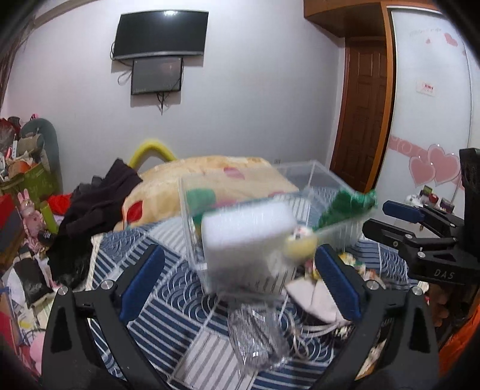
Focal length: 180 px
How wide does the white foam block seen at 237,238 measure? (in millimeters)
76 mm.

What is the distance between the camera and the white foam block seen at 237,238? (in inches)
5.3 in.

